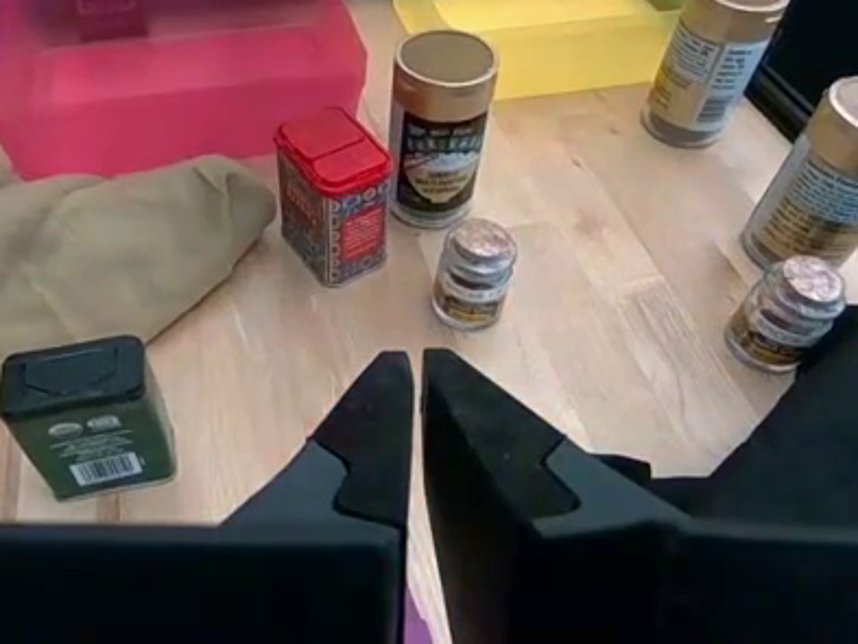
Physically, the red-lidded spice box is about 10.0 centimetres in length.
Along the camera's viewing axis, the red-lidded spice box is 38.1 centimetres out.
